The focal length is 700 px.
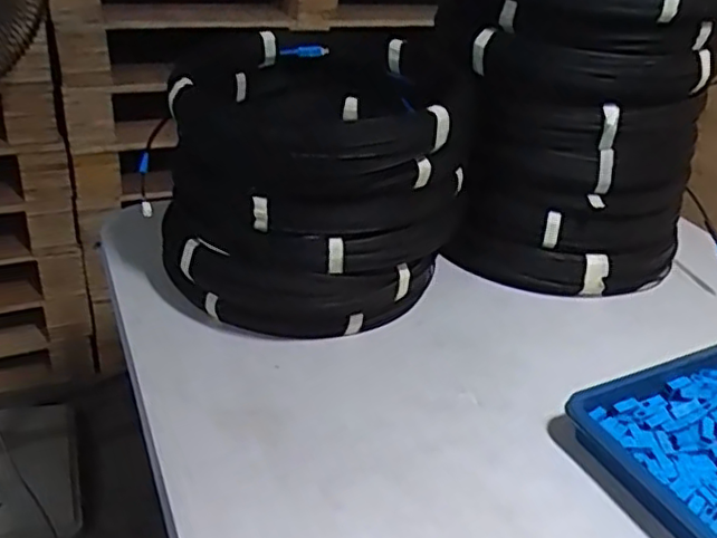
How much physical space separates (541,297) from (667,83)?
0.247 meters

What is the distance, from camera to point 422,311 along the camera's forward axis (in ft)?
2.349

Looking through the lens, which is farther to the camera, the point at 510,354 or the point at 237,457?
the point at 510,354

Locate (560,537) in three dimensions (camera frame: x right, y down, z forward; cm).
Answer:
(14.5, 19.3, 50.3)

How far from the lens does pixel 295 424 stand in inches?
22.28

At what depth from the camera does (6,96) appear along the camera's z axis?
1182mm

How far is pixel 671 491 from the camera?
528 millimetres

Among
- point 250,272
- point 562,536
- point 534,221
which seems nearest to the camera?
point 562,536

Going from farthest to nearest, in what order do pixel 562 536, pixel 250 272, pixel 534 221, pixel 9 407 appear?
1. pixel 9 407
2. pixel 534 221
3. pixel 250 272
4. pixel 562 536

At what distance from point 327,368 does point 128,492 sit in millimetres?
952

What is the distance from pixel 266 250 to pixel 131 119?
86.1 centimetres

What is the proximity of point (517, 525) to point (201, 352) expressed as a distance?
12.32 inches

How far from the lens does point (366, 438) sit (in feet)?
1.854

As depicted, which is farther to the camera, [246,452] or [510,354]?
[510,354]

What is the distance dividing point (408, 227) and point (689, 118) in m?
0.324

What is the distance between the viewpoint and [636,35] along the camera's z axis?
0.625 meters

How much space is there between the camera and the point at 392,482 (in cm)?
53.0

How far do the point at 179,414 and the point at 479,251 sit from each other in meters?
0.359

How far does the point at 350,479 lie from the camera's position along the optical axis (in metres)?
0.527

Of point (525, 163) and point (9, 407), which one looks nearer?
point (525, 163)

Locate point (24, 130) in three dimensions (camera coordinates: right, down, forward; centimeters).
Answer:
(-59.1, -24.6, 123.9)

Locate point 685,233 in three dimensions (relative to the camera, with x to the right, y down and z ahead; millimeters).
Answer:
(382, -41, 820)

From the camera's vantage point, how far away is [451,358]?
65.4cm
